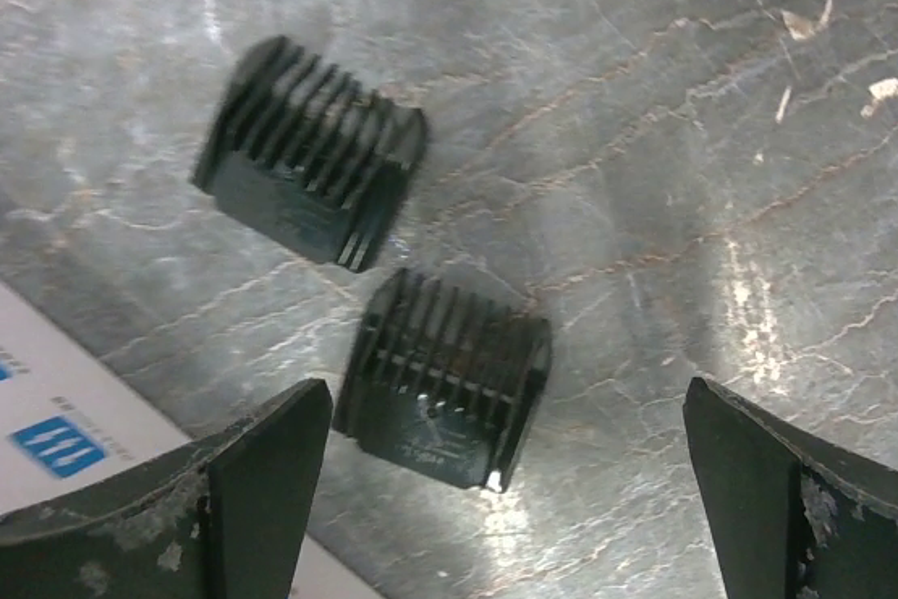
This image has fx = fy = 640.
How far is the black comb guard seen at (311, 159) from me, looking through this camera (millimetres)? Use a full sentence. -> From the viewpoint of this photo, the black comb guard seen at (311, 159) is 151 millimetres away.
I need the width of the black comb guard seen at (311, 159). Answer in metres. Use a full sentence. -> The width across the black comb guard seen at (311, 159) works out to 0.05 metres.
